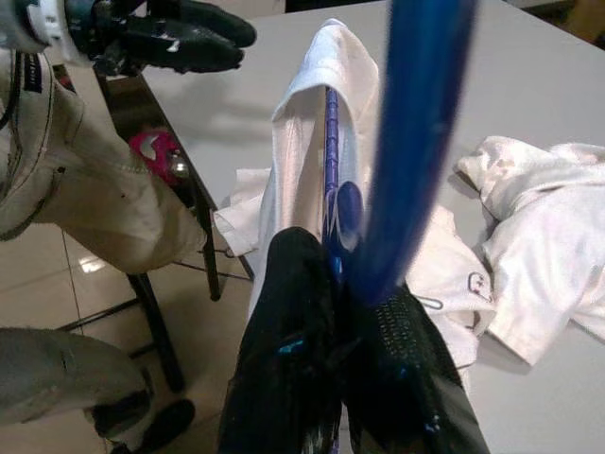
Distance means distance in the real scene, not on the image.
Q: How far is it from the spot at pixel column 501, row 430 over to the spot at pixel column 536, row 345?
A: 71mm
Q: distance from camera to the spot at pixel column 536, row 345?
A: 276mm
Q: Length of the straight line joining the spot at pixel column 144, row 81 and the spot at pixel column 49, row 38?
A: 231mm
Q: How far from the camera would you say the spot at pixel column 6, row 68 is?
A: 374mm
